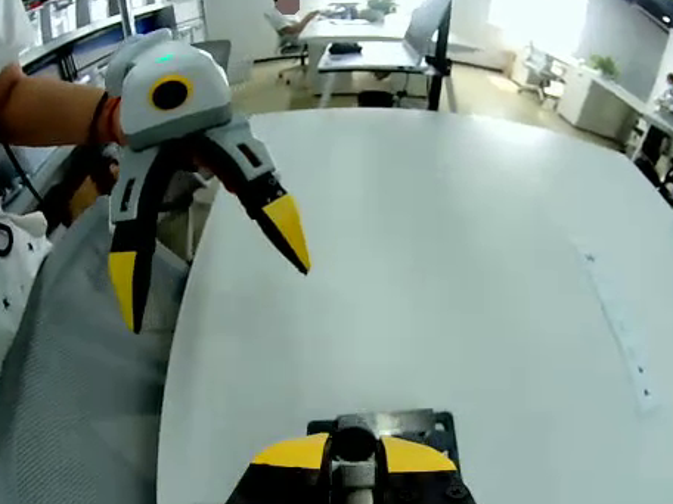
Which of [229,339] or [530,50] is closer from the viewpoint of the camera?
[229,339]

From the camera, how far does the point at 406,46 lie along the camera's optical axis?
79.9cm

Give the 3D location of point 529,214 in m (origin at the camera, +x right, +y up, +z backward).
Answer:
(0.324, 0.072, -0.458)

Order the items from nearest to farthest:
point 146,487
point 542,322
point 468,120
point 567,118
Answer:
point 146,487 < point 542,322 < point 468,120 < point 567,118

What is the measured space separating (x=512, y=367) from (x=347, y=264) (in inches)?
9.11

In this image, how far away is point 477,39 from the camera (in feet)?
11.366

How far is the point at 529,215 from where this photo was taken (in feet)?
1.495

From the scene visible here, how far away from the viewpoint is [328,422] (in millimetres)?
256

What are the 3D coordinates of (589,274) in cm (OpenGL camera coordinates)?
(39.5, -2.3, -37.3)

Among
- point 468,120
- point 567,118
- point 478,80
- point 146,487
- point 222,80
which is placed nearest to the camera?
point 222,80

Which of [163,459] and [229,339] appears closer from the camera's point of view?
[163,459]

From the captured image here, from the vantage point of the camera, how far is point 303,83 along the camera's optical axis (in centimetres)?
301.6

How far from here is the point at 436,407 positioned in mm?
266

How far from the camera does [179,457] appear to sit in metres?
0.230

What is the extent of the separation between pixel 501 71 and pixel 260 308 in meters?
5.215

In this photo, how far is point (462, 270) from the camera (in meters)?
0.377

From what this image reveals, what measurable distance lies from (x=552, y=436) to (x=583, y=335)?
5.96 inches

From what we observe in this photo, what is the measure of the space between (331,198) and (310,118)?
30.2cm

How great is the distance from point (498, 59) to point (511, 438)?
5.159m

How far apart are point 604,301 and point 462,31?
472.1 centimetres

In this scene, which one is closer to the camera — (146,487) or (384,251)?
(146,487)

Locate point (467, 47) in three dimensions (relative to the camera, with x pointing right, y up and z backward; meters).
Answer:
(0.856, 1.424, -1.669)

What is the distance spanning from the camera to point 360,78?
2884 millimetres
